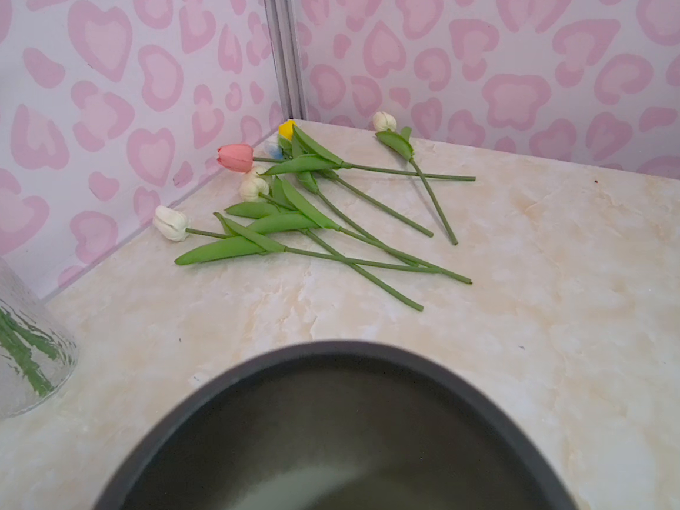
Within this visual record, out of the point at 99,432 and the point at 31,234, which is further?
the point at 31,234

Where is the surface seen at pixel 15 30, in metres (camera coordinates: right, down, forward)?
(-0.304, -0.196, 0.376)

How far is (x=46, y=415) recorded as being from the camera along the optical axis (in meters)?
0.314

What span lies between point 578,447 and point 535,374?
0.055 m

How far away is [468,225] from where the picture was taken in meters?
0.446

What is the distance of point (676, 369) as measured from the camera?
11.68 inches

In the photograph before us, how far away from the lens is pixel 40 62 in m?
0.398

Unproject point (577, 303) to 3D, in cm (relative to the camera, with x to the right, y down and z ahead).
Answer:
(21.2, 4.1, 35.2)

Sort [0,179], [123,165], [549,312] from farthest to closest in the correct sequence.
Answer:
[123,165], [0,179], [549,312]

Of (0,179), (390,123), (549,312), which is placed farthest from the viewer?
(390,123)

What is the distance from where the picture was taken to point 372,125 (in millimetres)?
711

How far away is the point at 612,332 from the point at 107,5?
23.07 inches

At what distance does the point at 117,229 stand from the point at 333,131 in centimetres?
35.3

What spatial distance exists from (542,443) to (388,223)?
0.867ft

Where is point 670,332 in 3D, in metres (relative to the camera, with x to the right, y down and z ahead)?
(0.270, 0.060, 0.321)

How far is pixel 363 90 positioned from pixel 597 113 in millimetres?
349

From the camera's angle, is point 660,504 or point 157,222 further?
point 157,222

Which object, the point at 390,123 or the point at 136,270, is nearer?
the point at 136,270

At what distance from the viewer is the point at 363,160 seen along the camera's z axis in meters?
0.580

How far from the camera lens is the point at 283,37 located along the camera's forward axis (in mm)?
668

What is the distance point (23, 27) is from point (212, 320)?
315 mm

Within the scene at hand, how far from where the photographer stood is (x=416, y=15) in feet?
1.905

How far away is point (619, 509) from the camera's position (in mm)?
233
